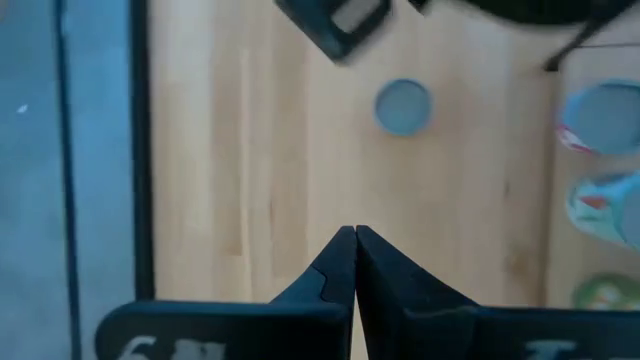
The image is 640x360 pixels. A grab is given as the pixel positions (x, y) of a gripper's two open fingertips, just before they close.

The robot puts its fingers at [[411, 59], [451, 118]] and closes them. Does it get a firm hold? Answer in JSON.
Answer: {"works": false, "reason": "slips"}

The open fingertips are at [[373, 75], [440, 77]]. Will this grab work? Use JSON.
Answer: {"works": false, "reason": "slips"}

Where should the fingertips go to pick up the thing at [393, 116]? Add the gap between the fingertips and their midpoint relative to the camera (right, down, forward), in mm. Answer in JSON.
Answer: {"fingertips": [[367, 112], [439, 108]], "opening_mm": 83, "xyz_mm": [95, -86, 383]}

